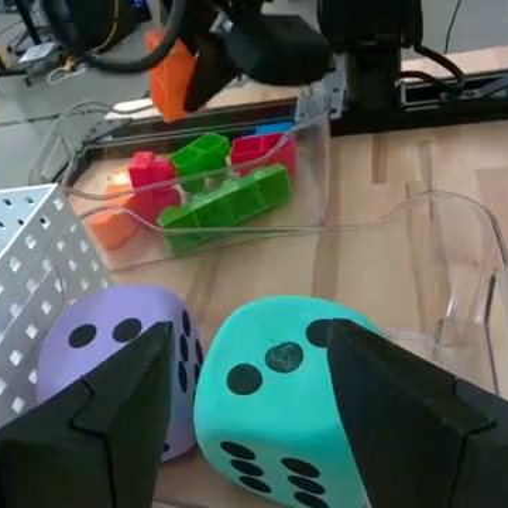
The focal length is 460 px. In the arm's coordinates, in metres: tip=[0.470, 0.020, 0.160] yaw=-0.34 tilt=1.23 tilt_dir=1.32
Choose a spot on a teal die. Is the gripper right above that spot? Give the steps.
Teal die: pixel (287, 388)
Spot straight below the gripper: below the picture
Error right in the picture ≈ 0.000 m
Error up in the picture ≈ 0.045 m
Picture right, in the arm's axes = (cos(yaw), sin(yaw)) = (cos(-0.34), sin(-0.34)) = (0.943, -0.333)
Picture up, in the arm's axes = (-sin(yaw), cos(yaw)) = (0.333, 0.943)
Move = error right × picture right + error up × picture up = 0.000 × (0.943, -0.333) + 0.045 × (0.333, 0.943) = (0.015, 0.042) m
New position = tip + move = (0.470, 0.020) + (0.015, 0.042) = (0.485, 0.062) m
Distance to move = √(0.015² + 0.042²) = 0.045 m
Lined up (within 0.02 m)? 0.045 ≥ 0.02, so no
